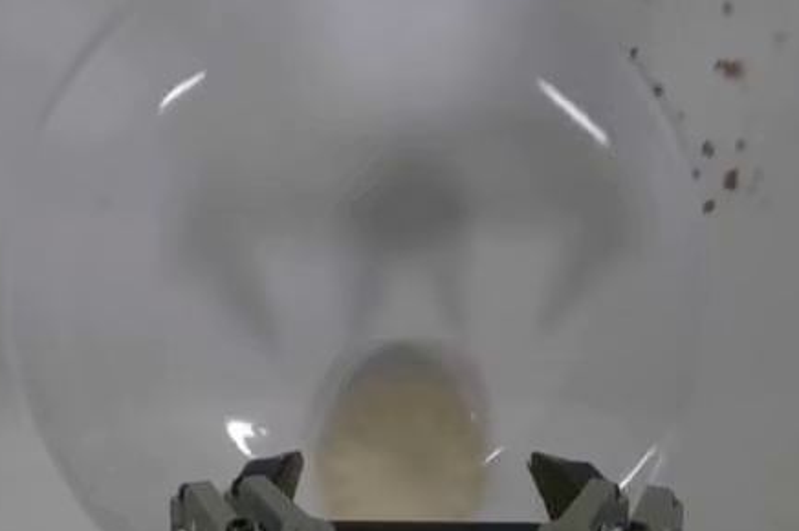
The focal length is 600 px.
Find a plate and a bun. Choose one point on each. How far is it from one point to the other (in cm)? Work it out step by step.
Plate: pixel (165, 314), depth ≈ 28.1 cm
Bun: pixel (400, 442), depth ≈ 29.2 cm
Difference in the image plane ≈ 12.7 cm
Depth difference = 29.2 - 28.1 = 1.1 cm
Straight-line distance = √(difference in the image plane² + depth difference²) = √(12.7² + 1.1²) = 12.7 cm
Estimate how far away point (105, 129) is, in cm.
26.6
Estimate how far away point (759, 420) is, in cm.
31.0
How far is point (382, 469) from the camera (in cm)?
29.1
